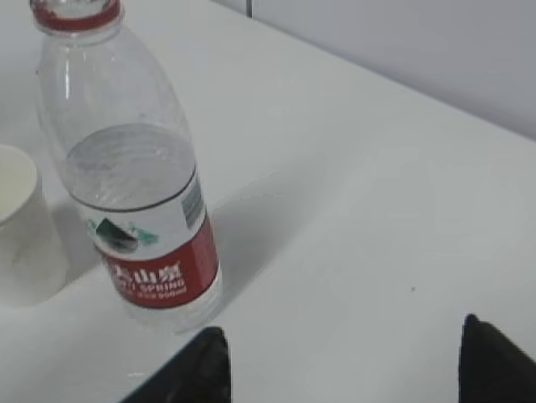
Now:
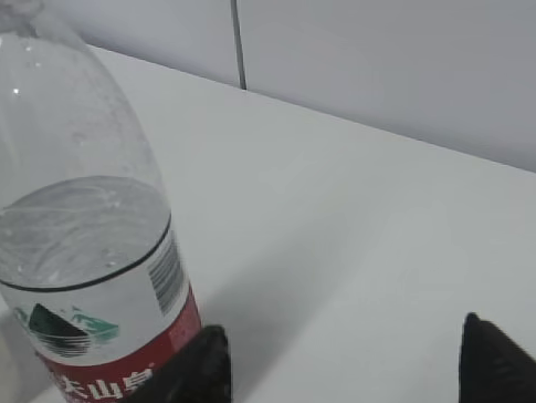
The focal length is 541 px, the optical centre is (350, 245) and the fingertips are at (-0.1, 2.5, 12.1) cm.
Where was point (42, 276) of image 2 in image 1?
[109, 200]
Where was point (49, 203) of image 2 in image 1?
[115, 149]
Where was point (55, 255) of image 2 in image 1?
[118, 186]
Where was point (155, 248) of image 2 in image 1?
[186, 186]
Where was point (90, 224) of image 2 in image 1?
[142, 166]
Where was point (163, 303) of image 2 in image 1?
[189, 223]
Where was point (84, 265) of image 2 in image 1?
[138, 195]
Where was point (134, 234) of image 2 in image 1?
[172, 175]
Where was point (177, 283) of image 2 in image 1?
[199, 208]
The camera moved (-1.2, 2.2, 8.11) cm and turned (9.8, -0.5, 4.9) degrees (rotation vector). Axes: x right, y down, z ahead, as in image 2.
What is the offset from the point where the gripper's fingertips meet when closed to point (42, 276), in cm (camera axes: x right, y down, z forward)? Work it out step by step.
Same point in image 1: (109, 200)
Lens distortion: small
Without the rotation = (109, 200) rotated by (-9.8, 0.5, -4.9) degrees = (115, 313)
Parallax in x = 115 - 42 = 73 px
Pixels from centre = 115 - 350 = -235 px
Depth = (focal length × move right - pixels from centre × move ahead) / parallax = (541 × (-1.2) - (-235) × 8.11) / 73 = (-649.2 - (-1905.85)) / 73 = 1256.65 / 73 = 17.2 cm
Right of the camera = (x - centre x) × depth / focal length = (42 - 350) × 17.2 / 541 = -9.8 cm
Down from the camera = (y - centre y) × depth / focal length = (276 - 245) × 17.2 / 541 = 1.0 cm
From the fingertips = (right, down, depth) - fingertips = (-9.8, 1.0, 17.2) - (-0.1, 2.5, 12.1) = (-9.7, -1.5, 5.1) cm
Would the fingertips close on that exact spot? no
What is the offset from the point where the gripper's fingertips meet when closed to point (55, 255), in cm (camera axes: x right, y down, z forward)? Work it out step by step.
Same point in image 1: (118, 186)
Lens distortion: small
Without the rotation = (118, 186) rotated by (-9.8, 0.5, -4.9) degrees = (124, 298)
Parallax in x = 124 - 55 = 69 px
Pixels from centre = 124 - 350 = -226 px
Depth = (focal length × move right - pixels from centre × move ahead) / parallax = (541 × (-1.2) - (-226) × 8.11) / 69 = (-649.2 - (-1832.86)) / 69 = 1183.66 / 69 = 17.2 cm
Right of the camera = (x - centre x) × depth / focal length = (55 - 350) × 17.2 / 541 = -9.4 cm
Down from the camera = (y - centre y) × depth / focal length = (255 - 245) × 17.2 / 541 = 0.3 cm
From the fingertips = (right, down, depth) - fingertips = (-9.4, 0.3, 17.2) - (-0.1, 2.5, 12.1) = (-9.3, -2.2, 5.1) cm
Would the fingertips close on that exact spot? no
